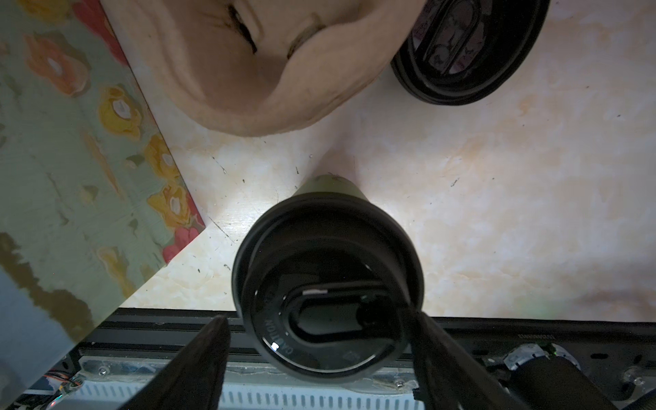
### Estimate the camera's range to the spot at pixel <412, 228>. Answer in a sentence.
Looking through the camera, the spot at pixel <412, 228> is about 8.3 inches away.

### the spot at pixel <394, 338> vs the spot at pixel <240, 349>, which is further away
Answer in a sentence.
Of the spot at pixel <394, 338> and the spot at pixel <240, 349>, the one sitting further away is the spot at pixel <240, 349>.

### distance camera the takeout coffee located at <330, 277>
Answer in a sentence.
By my estimate, the takeout coffee located at <330, 277> is 3.5 inches from the camera.

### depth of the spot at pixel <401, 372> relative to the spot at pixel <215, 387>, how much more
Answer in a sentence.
Taking the spot at pixel <215, 387> as the reference, the spot at pixel <401, 372> is farther away by 6.6 inches.

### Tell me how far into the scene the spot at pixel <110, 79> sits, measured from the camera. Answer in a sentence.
The camera's distance to the spot at pixel <110, 79> comes out to 6.8 inches.

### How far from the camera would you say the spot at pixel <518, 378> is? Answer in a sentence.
The estimated depth of the spot at pixel <518, 378> from the camera is 8.6 inches.

